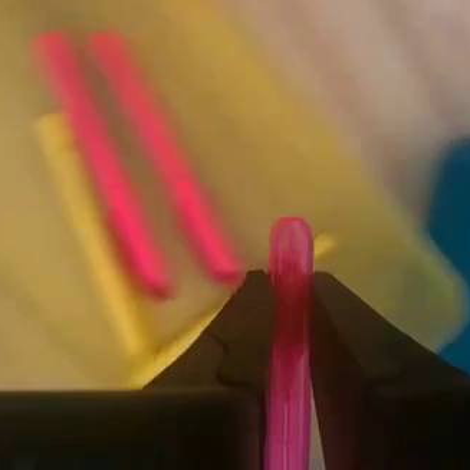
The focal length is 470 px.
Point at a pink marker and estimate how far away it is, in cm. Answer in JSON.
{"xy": [141, 109], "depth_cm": 22.3}
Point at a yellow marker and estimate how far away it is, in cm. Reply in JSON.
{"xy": [65, 163], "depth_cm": 22.8}
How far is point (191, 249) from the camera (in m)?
0.242
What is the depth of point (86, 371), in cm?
25.7
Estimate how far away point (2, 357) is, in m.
0.252
